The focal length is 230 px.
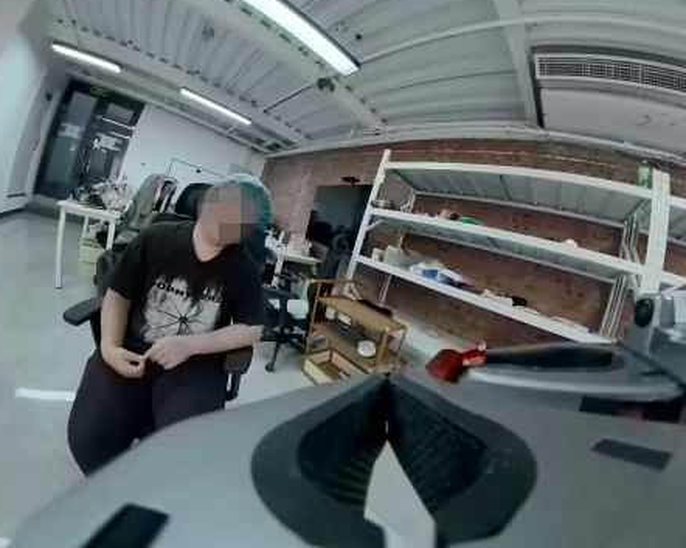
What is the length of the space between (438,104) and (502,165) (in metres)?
1.077

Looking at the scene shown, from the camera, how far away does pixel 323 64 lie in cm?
204.9

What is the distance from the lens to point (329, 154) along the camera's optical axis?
11.931 feet

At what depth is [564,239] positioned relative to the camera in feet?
4.246

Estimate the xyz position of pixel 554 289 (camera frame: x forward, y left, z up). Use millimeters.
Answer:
(1333, -1596, -143)

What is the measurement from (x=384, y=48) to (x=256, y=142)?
4106 millimetres

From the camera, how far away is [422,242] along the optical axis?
221.3 cm

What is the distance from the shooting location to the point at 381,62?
1.787m

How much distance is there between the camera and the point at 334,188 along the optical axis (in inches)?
104.94

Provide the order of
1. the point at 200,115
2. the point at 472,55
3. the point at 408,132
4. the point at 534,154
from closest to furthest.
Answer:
the point at 472,55, the point at 534,154, the point at 408,132, the point at 200,115

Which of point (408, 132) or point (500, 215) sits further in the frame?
point (408, 132)

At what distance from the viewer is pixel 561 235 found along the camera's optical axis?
1315mm

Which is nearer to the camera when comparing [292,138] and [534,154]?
[534,154]

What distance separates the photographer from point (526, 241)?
1.037 m

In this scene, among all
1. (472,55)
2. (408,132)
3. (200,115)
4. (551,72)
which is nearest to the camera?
(551,72)

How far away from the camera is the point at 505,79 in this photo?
4.363 feet

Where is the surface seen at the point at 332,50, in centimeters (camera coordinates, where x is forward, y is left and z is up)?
(138.4, 15.6, 172.0)

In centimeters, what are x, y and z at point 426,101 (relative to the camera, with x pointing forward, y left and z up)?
(212.9, -87.2, 196.3)

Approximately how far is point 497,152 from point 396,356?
204.3cm

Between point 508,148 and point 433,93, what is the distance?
1.007 meters

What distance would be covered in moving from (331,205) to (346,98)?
1381mm

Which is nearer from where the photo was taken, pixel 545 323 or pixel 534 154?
pixel 545 323

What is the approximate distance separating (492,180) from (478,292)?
2.710 feet
